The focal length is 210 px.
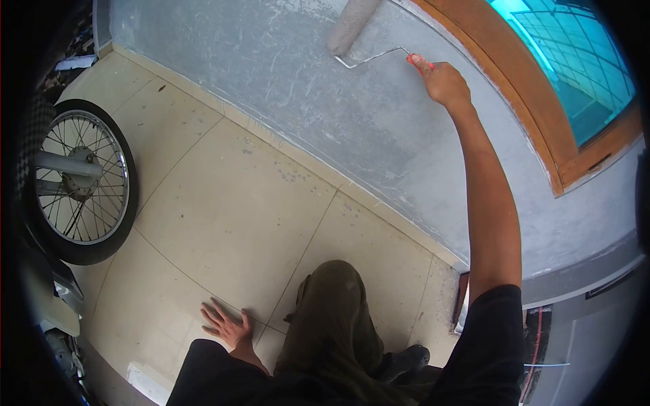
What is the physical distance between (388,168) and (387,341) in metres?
0.699

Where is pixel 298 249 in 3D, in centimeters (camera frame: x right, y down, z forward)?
(-12.4, 17.0, 71.3)

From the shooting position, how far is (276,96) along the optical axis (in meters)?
0.620

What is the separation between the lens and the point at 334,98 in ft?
1.811

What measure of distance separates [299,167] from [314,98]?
0.323 meters

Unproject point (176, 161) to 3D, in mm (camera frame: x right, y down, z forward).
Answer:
(-603, -150, 620)

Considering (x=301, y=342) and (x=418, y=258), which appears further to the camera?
(x=418, y=258)

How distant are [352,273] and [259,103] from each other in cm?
65.6

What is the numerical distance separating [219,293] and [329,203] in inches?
20.80

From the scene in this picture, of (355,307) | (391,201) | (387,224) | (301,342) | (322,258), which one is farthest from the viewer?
(387,224)

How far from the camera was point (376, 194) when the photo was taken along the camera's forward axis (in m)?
0.821

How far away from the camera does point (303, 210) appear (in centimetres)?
76.6

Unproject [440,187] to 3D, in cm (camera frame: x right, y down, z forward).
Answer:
(36.6, -4.6, 64.8)

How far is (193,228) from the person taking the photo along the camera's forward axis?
577 mm

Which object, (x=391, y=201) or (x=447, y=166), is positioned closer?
(x=447, y=166)

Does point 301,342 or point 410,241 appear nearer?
point 301,342

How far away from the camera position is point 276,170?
0.786 metres

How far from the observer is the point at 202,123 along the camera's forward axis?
70.5 cm

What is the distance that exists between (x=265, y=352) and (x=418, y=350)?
0.597 metres

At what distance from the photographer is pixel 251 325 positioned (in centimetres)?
52.8

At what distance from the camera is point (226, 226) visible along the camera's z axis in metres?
0.633

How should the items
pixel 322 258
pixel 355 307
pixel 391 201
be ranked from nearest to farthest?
1. pixel 355 307
2. pixel 322 258
3. pixel 391 201

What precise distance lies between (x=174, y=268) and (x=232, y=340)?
288 mm
